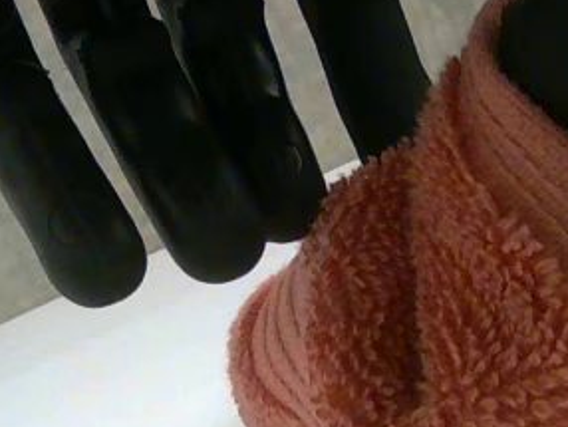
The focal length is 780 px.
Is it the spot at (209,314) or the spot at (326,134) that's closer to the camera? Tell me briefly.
The spot at (209,314) is closest.
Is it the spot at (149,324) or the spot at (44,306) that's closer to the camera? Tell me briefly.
The spot at (149,324) is closest.
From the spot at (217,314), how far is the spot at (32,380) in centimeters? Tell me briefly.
That's roughly 12.3 cm.
